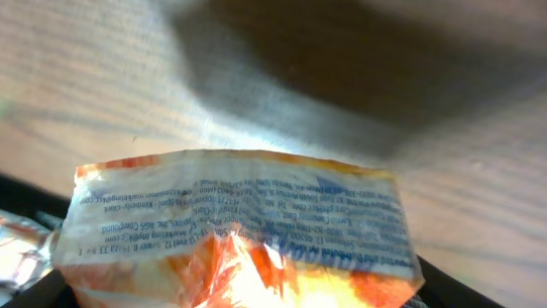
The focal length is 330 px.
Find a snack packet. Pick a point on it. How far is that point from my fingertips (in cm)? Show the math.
Where the fingertips would meet: pixel (225, 245), depth: about 9.5 cm
Snack packet: pixel (203, 227), depth: about 6.0 cm
Forward = object depth - fingertip depth = 6.0 - 9.5 = -3.5 cm
Right of the fingertips: about -0.4 cm
Down from the fingertips: about -1.6 cm
Total distance = sqrt(forward^2 + right^2 + down^2) = sqrt((-3.5)^2 + (-0.4)^2 + (-1.6)^2) = 3.9 cm
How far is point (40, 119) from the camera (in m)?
0.158
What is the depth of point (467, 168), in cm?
9.1
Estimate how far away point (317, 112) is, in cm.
9.1
